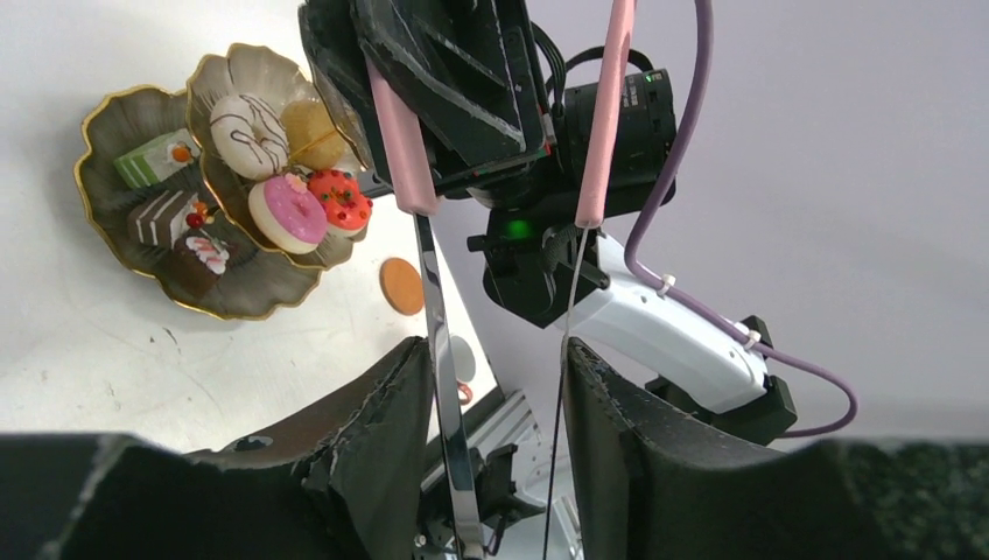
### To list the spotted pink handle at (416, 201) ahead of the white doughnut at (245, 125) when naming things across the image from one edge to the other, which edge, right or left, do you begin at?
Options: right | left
right

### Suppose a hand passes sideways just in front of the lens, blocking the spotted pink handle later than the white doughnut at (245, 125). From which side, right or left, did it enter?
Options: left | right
left

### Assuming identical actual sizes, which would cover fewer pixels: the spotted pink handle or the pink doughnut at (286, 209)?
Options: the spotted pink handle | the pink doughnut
the pink doughnut

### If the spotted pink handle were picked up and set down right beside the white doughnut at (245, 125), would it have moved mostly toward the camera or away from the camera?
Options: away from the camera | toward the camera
away from the camera

